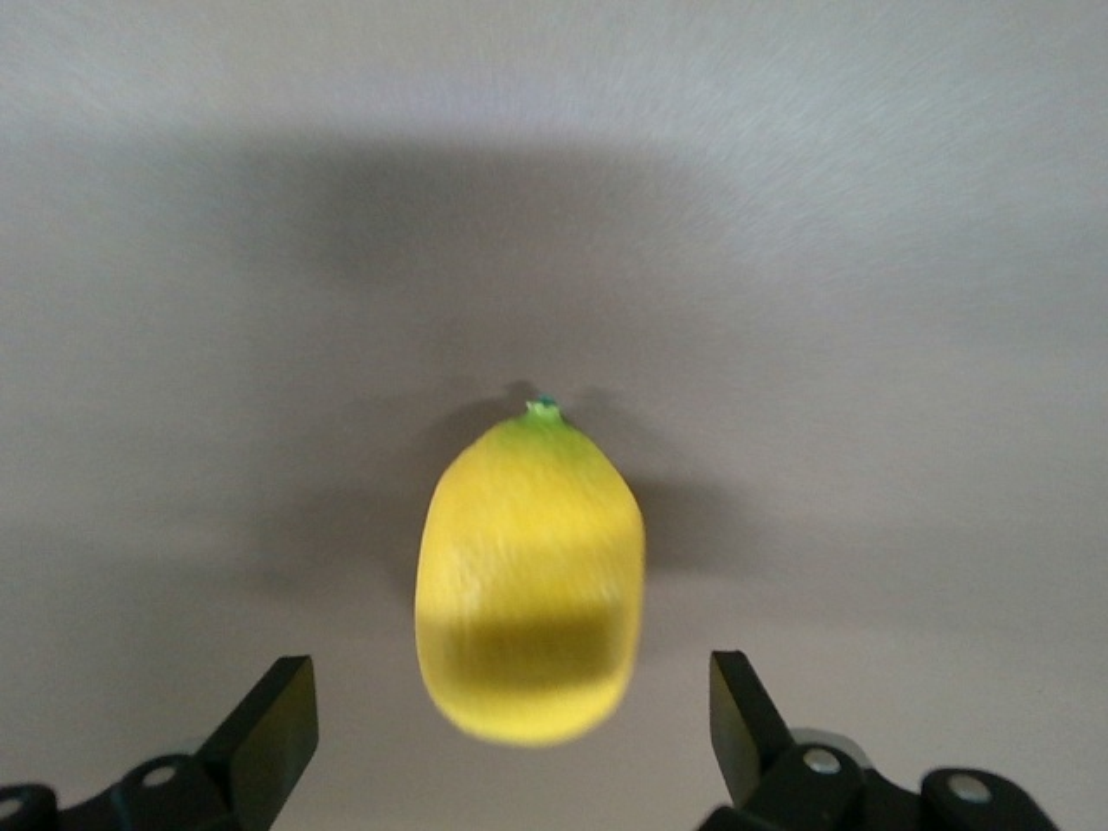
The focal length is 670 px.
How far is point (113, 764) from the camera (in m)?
0.260
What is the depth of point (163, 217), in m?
0.185
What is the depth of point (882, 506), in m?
0.199
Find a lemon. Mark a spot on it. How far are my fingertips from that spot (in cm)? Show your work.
Where the fingertips would meet: at (514, 662), depth ~ 16.4 cm
Lemon: at (528, 580), depth ~ 15.3 cm
Ahead = object depth - fingertip depth = 15.3 - 16.4 = -1.1 cm
Right of the fingertips ~ 0.4 cm
Down from the fingertips ~ -2.3 cm
Total distance = sqrt(ahead**2 + right**2 + down**2) = sqrt((-1.1)**2 + 0.4**2 + (-2.3)**2) = 2.6 cm
